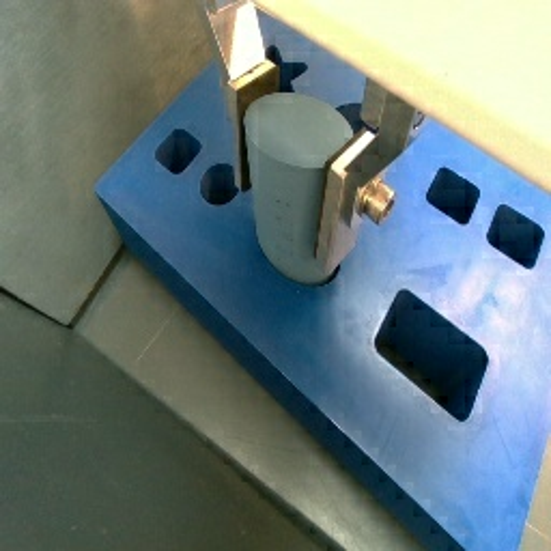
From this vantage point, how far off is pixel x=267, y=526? About 5.5 inches
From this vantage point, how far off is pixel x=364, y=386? About 5.5 inches
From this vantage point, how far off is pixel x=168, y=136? About 7.9 inches
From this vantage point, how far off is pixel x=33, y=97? About 7.6 inches
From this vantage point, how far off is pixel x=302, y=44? About 9.0 inches
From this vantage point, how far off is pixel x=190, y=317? About 8.2 inches
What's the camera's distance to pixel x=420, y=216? About 6.9 inches
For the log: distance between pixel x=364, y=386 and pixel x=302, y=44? About 7.0 inches
